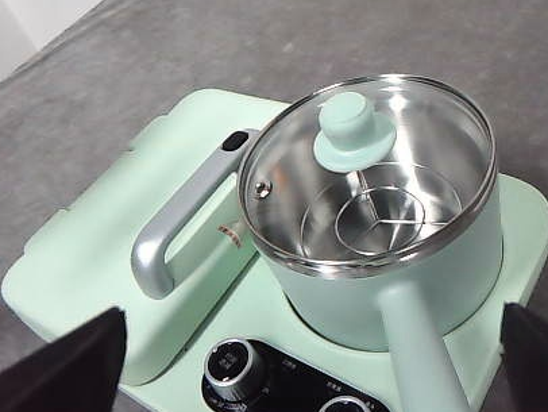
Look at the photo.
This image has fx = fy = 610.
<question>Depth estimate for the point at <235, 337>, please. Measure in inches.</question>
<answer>It's roughly 16.3 inches from the lens.</answer>
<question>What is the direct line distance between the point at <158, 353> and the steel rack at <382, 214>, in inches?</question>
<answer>Close to 6.7 inches.</answer>
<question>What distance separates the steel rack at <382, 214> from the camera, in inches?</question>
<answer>The camera is 14.9 inches from the steel rack at <382, 214>.</answer>
